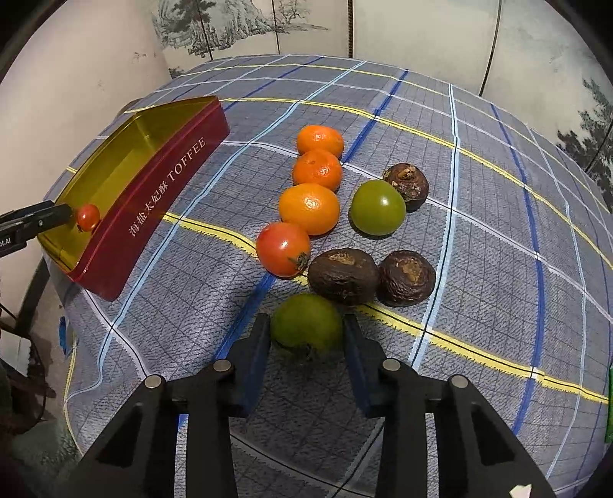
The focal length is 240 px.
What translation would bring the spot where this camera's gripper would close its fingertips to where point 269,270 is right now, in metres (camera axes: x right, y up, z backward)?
(-0.021, 0.030, -0.010)

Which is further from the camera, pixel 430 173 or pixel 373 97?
pixel 373 97

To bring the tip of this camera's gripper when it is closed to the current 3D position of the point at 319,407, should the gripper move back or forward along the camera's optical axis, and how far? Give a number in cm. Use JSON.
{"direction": "back", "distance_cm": 1.9}

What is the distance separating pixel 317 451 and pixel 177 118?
1.231 feet

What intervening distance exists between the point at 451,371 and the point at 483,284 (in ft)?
0.224

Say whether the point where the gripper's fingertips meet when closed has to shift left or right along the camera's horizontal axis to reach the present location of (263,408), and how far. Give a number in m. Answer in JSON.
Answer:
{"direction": "left", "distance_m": 0.023}

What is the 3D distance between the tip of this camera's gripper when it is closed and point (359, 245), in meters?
0.064

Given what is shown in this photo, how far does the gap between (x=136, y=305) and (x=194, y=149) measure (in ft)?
0.505

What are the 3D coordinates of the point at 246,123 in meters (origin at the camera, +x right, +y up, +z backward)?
(-0.068, 0.166, -0.250)

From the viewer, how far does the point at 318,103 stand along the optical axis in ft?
0.861

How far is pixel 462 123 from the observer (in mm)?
240

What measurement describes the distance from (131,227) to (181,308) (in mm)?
83

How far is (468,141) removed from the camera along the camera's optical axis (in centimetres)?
21.7

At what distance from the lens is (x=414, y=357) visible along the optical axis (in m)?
0.117

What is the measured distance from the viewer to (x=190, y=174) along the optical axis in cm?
20.6

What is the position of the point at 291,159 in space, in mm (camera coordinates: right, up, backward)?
(-10, 92, -205)

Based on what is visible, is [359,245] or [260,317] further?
[359,245]

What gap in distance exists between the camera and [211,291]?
0.140m

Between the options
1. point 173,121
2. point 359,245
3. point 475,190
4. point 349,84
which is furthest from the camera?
point 349,84

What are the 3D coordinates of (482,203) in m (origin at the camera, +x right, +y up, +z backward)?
(0.166, 0.051, -0.167)

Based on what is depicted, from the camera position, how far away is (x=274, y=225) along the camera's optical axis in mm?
135

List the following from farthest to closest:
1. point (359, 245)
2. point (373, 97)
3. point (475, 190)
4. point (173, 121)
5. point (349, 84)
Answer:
point (349, 84) > point (373, 97) > point (173, 121) > point (475, 190) > point (359, 245)

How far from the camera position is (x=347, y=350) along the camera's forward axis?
3.77 inches

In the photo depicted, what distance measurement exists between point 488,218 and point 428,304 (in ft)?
0.366

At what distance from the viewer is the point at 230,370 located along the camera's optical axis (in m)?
0.073

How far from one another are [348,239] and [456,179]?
0.446 ft

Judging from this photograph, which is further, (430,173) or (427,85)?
(427,85)
